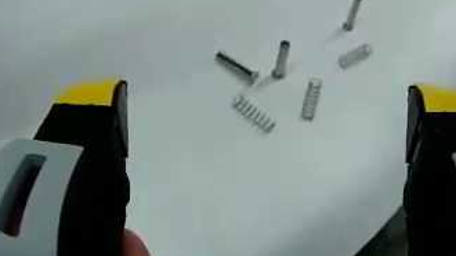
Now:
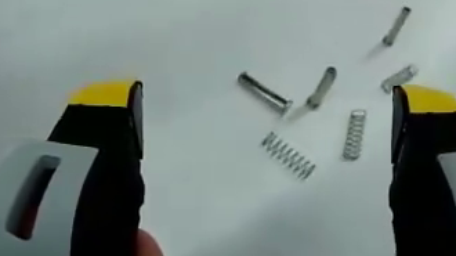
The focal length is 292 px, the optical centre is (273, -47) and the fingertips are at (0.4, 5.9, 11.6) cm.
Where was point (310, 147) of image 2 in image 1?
[272, 109]
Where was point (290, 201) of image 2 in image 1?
[254, 151]
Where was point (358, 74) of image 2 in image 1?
[319, 52]
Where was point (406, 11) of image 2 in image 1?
out of view
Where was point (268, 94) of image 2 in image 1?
[239, 68]
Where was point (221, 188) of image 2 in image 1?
[199, 140]
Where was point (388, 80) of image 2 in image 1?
[345, 57]
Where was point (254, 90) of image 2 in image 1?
[228, 65]
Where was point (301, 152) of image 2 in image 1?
[264, 113]
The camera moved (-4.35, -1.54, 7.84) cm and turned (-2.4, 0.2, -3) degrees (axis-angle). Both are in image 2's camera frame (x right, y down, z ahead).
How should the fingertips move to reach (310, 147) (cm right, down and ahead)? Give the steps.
Same point in image 1: (272, 109)
Lens distortion: too large to triangulate
Estimated depth: about 22.1 cm
Right of the camera: about 3.4 cm
Down from the camera: about 17.5 cm
Offset = (right, down, depth) - fingertips = (3.4, 17.5, 22.1) - (0.4, 5.9, 11.6) = (3.0, 11.6, 10.5) cm
If I closed now, would that point be between the fingertips? no
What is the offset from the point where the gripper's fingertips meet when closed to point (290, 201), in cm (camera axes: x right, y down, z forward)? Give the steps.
Same point in image 1: (254, 151)
Lens distortion: too large to triangulate
Estimated depth: about 17.4 cm
Right of the camera: about 1.4 cm
Down from the camera: about 20.1 cm
Offset = (right, down, depth) - fingertips = (1.4, 20.1, 17.4) - (0.4, 5.9, 11.6) = (1.0, 14.2, 5.8) cm
If I closed now, would that point be between the fingertips? no
